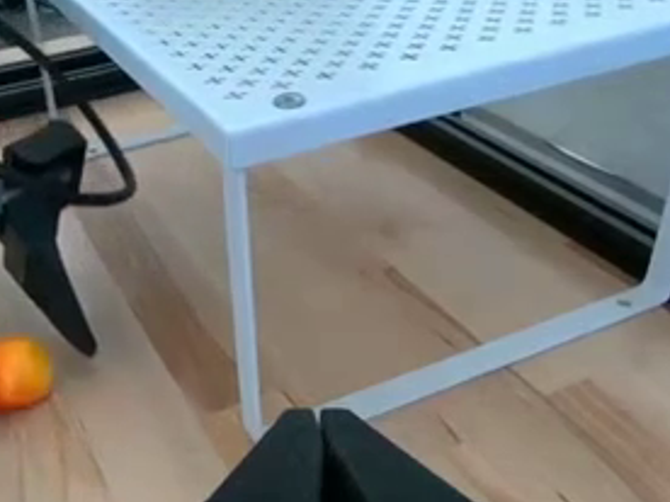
**Estimate the distance between the camera and the spot at pixel <435, 23>. [mm] A rough figure will do.**
roughly 306 millimetres

**How far off is the spot at pixel <239, 267> from the spot at pixel <435, 23>, in mm? A rough figure will do.**
roughly 123 millimetres

**Tell me which of the spot at pixel <345, 326> and the spot at pixel <370, 415> is more distant from the lens.**
the spot at pixel <345, 326>

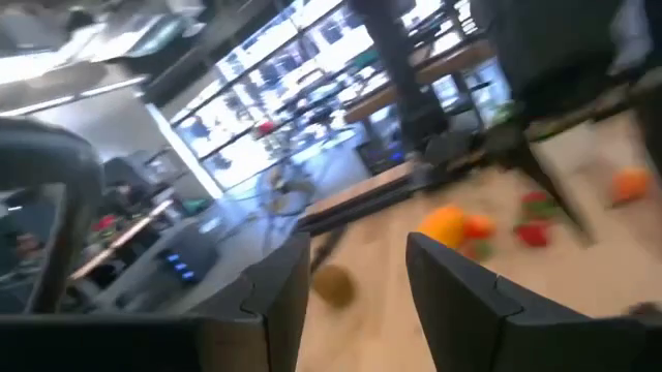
**Estimate the distance between the camera and the spot at pixel <510, 196>. [mm] A rough figure will do.**
roughly 499 millimetres

**How far off is the spot at pixel <110, 265> from the spot at pixel <98, 275>, in mm? A rough figure will do.**
roughly 135 millimetres

**Tell me which of the spot at pixel <235, 102> and the spot at pixel <282, 202> is more distant from the lens.**
the spot at pixel <235, 102>

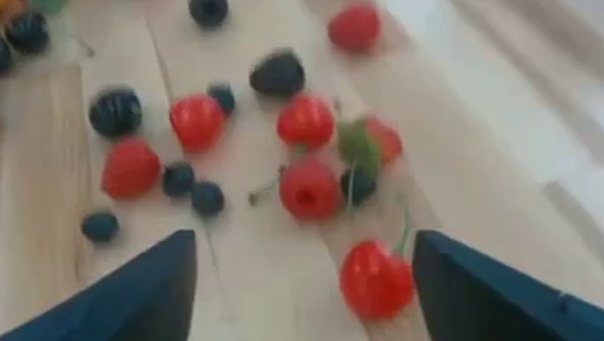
**Estimate the distance between the camera and the spot at pixel <600, 170>. [mm] A rough figure will do.**
roughly 207 millimetres

**How far off is the spot at pixel <600, 170> from the spot at pixel <5, 81>, in mm? A rough figure will do.**
roughly 302 millimetres

**Tell me which of the spot at pixel <353, 79> and the spot at pixel <406, 317> is more distant from the lens.**
the spot at pixel <353, 79>

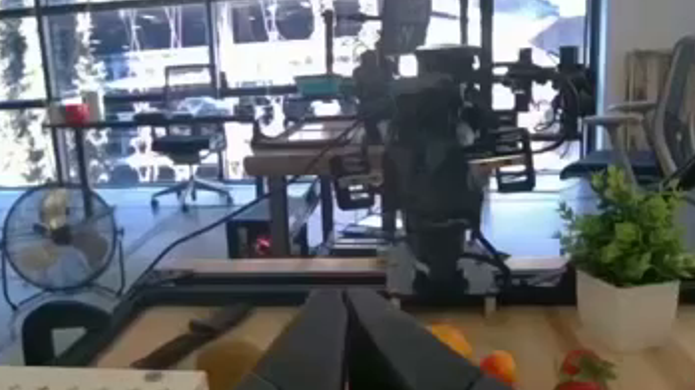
**Estimate the distance between the camera and the spot at pixel <694, 26>. [mm] A rough figure will do.**
roughly 4360 millimetres

**How far off is the spot at pixel <194, 168> from the spot at pixel <26, 221>, in mm? A rough figure will do.**
roughly 1486 millimetres

**Tell me which of the spot at pixel <194, 168> and the spot at pixel <54, 263> is more distant from the lens.**
the spot at pixel <194, 168>

